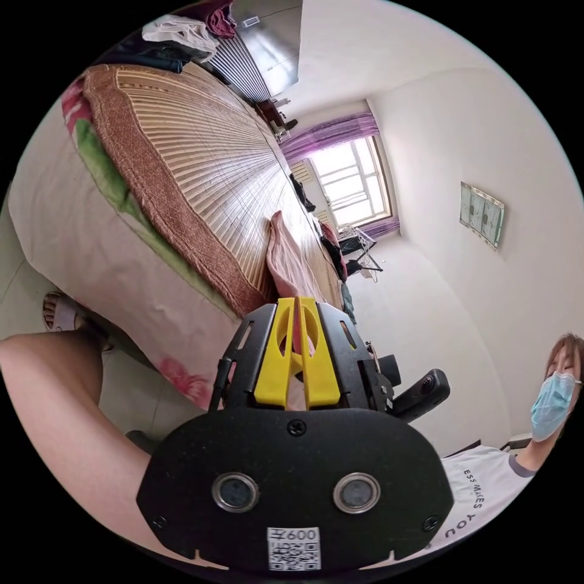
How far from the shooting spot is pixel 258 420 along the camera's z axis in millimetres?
49

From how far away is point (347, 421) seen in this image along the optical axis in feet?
0.16

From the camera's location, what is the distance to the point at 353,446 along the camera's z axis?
4.1 cm

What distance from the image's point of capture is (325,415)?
0.165 ft

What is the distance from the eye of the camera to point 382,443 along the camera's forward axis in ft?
0.13

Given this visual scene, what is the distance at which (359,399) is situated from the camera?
6.0 centimetres

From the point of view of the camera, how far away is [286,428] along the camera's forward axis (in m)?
0.05

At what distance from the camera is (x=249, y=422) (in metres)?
0.05

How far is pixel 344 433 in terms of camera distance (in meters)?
0.04
